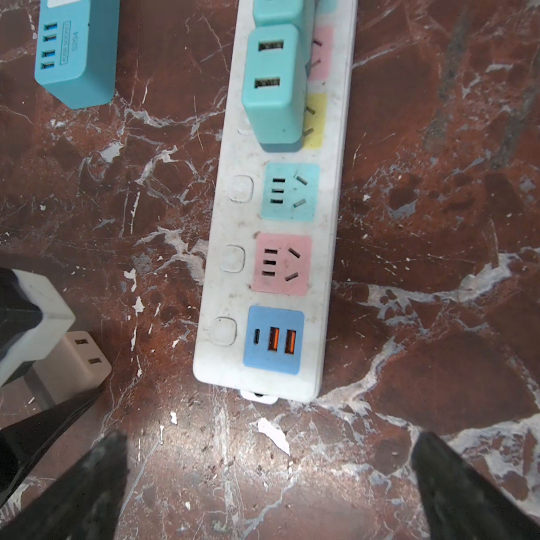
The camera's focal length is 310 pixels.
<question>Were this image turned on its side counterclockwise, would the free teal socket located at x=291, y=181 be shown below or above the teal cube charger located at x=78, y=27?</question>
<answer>Above.</answer>
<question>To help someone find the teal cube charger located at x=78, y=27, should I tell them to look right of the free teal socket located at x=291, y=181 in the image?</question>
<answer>No.</answer>
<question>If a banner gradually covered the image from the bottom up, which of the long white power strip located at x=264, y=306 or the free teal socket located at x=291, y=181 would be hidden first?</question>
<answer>The long white power strip.</answer>
